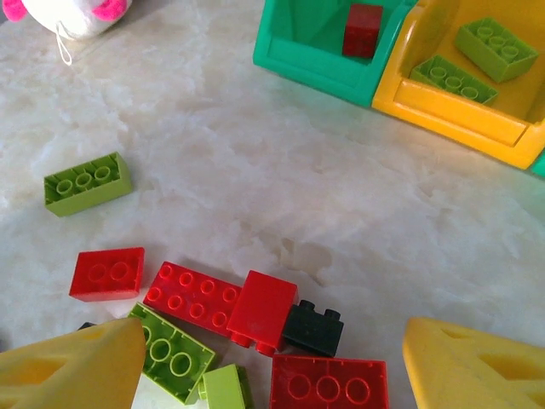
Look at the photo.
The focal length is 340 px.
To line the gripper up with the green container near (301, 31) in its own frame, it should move 1 inch right and 3 inches up.
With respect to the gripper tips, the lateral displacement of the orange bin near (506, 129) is 6 inches right.
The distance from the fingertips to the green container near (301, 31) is 13 inches.
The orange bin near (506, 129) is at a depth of 9 inches.
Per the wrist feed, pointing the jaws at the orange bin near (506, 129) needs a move up.
